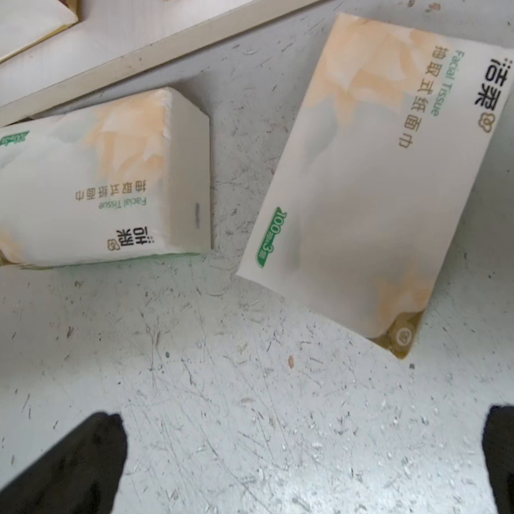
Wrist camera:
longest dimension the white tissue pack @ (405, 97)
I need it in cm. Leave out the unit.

13.4

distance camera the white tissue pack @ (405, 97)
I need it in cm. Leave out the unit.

17.7

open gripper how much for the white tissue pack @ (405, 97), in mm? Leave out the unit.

88

